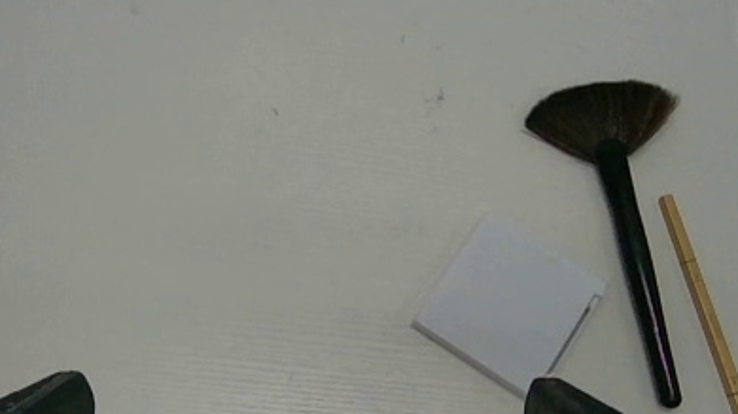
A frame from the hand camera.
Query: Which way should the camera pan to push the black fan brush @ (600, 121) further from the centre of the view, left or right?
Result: left
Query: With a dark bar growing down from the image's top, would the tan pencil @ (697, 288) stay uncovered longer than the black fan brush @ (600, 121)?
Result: yes
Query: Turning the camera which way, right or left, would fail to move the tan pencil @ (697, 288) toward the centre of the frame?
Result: left
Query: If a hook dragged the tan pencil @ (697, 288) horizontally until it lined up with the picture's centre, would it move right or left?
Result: left
